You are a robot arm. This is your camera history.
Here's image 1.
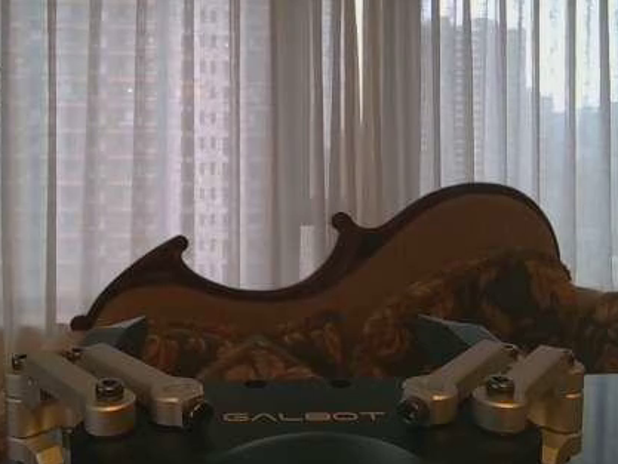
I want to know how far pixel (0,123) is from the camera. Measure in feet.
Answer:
~7.6 feet
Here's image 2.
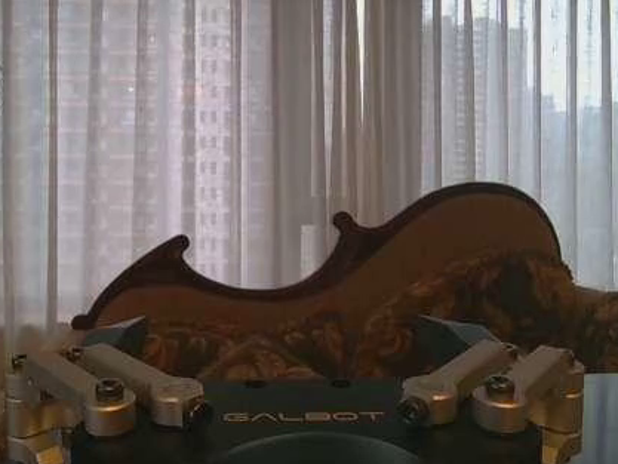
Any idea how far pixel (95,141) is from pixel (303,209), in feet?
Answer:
~3.1 feet
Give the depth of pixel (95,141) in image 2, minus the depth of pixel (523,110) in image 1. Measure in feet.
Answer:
-1.5 feet
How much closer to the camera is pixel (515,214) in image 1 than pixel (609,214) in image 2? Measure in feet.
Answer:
2.7 feet
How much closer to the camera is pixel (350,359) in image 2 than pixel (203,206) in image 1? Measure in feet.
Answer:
2.3 feet
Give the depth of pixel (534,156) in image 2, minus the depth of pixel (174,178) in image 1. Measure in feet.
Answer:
1.3 feet
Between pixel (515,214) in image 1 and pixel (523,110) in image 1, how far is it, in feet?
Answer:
~3.1 feet
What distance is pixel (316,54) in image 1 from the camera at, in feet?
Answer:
~8.6 feet
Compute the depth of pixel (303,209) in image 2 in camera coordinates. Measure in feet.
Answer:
~8.6 feet
